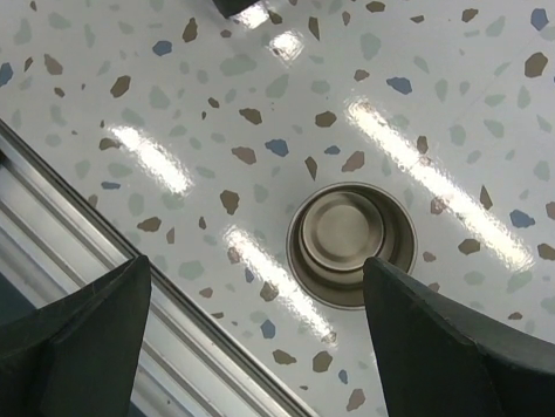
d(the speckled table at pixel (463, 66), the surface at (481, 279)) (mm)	160
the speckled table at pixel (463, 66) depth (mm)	345
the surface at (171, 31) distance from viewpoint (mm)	361
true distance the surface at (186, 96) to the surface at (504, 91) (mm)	239
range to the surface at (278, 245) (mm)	365
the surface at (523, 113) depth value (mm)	344
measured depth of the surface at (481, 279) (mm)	354
